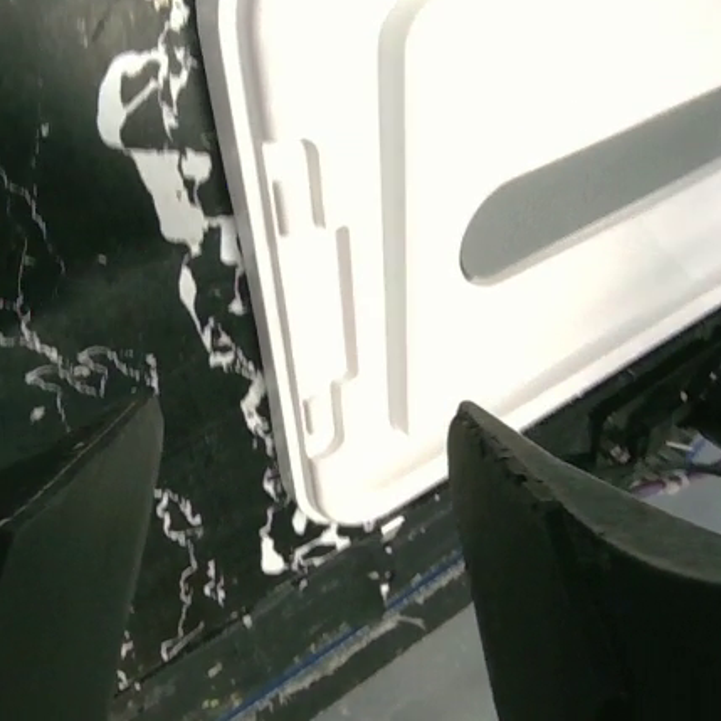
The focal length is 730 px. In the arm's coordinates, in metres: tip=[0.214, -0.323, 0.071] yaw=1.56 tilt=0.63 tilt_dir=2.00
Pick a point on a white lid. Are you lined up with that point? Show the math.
White lid: at (533, 94)
Spot straight below the gripper: (181, 288)
Gap right in the image ≈ 0.103 m
Gap up in the image ≈ 0.036 m
Image right, in the arm's axes = (cos(yaw), sin(yaw)) = (cos(1.56), sin(1.56)) = (0.011, 1.000)
Image up, in the arm's axes = (-sin(yaw), cos(yaw)) = (-1.000, 0.011)
Move = gap right * image right + gap up * image up = 0.103 * (0.011, 1.000) + 0.036 * (-1.000, 0.011) = (-0.035, 0.103) m
New position = tip + move = (0.214, -0.323) + (-0.035, 0.103) = (0.179, -0.220) m
Length of the move = sqrt((-0.035)^2 + 0.103^2) = 0.109 m
Lined up (within 0.02 m)? 0.109 >= 0.02, so no
